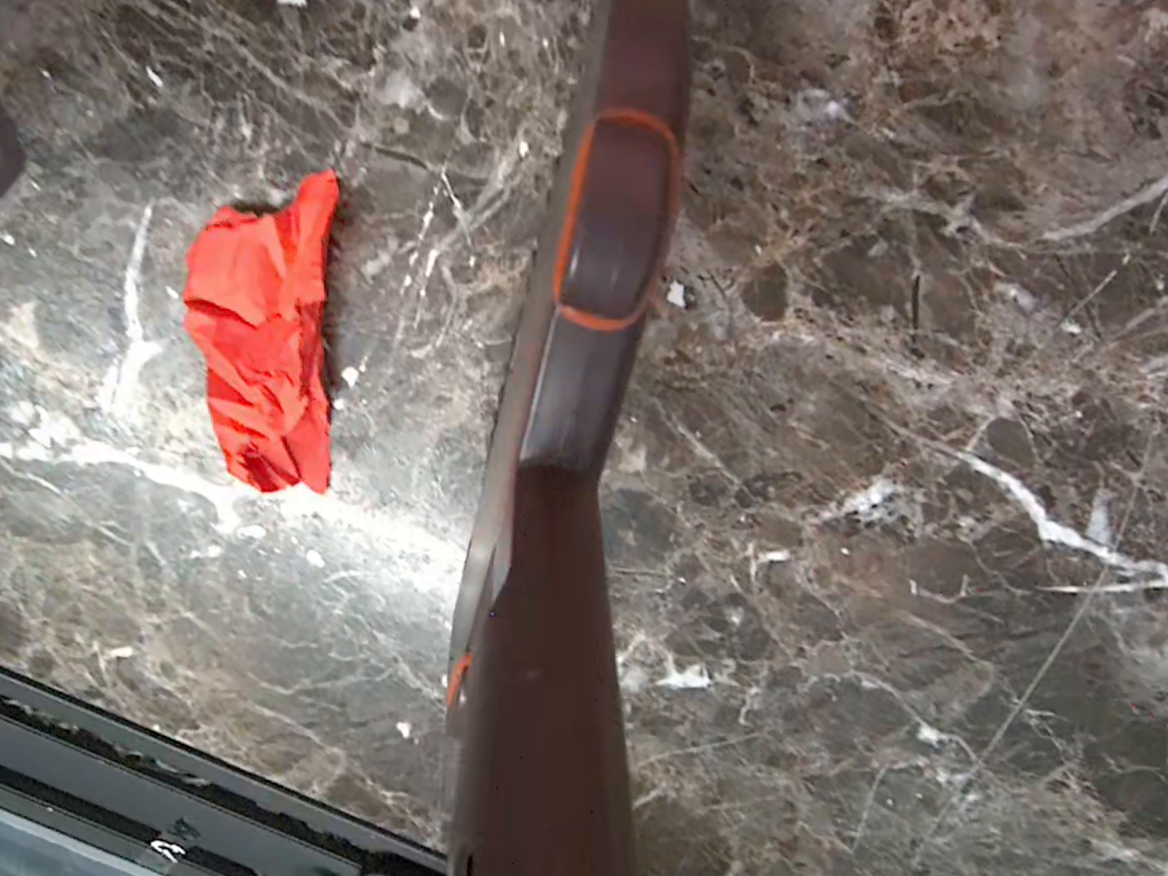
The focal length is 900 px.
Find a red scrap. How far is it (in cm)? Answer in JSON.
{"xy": [262, 254], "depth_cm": 29.5}
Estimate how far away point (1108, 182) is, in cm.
28.6
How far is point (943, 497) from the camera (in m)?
0.32
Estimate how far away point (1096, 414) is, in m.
0.31
